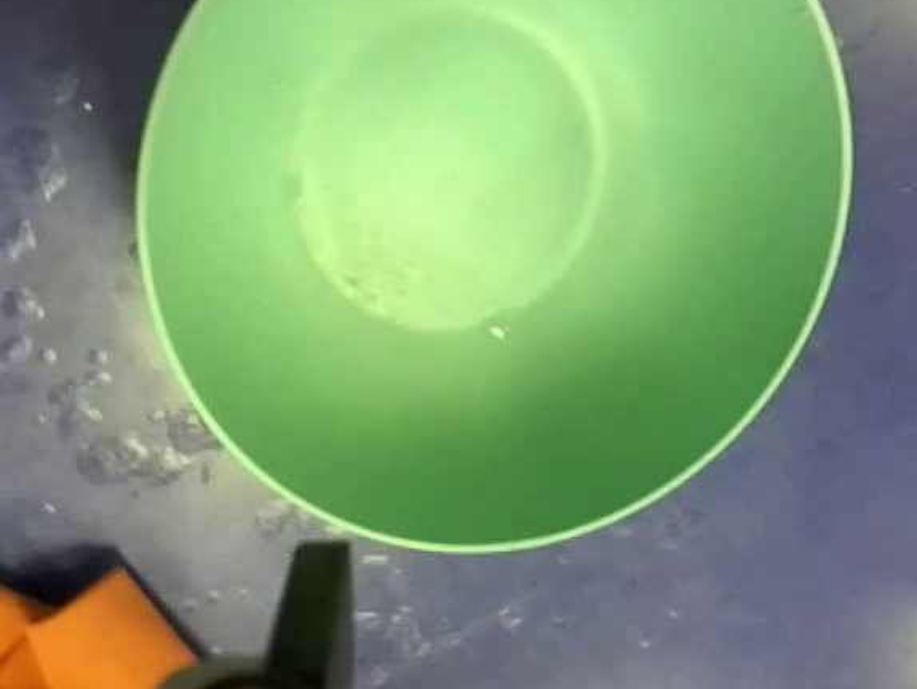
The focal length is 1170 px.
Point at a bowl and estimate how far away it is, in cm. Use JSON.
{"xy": [483, 195], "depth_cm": 33.0}
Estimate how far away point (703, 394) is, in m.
0.298
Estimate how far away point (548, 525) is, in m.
0.292
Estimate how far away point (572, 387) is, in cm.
32.5
